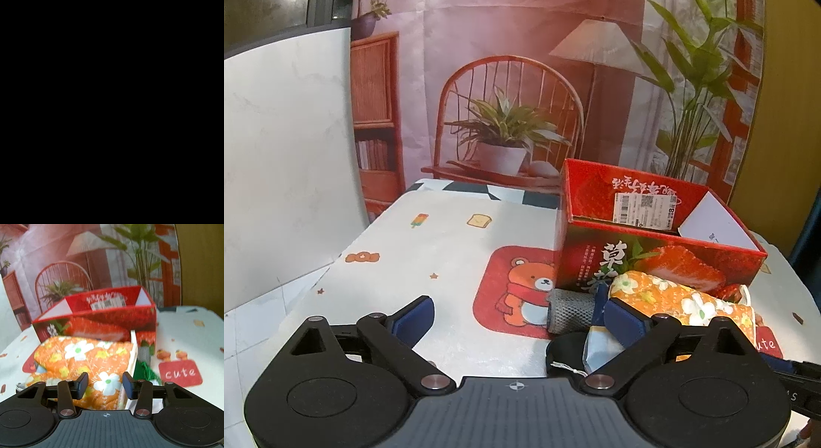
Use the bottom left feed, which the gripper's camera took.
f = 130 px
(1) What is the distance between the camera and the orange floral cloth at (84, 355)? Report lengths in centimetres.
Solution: About 19.5 cm from the camera.
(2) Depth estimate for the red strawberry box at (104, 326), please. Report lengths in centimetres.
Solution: Roughly 26.9 cm.
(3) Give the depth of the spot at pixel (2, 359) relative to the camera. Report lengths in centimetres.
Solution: Around 39.5 cm.
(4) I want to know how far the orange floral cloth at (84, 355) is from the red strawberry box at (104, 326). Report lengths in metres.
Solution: Looks like 0.094 m.
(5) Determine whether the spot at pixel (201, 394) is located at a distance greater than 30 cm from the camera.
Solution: no
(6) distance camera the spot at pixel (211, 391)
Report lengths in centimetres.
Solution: It's 17.9 cm away.
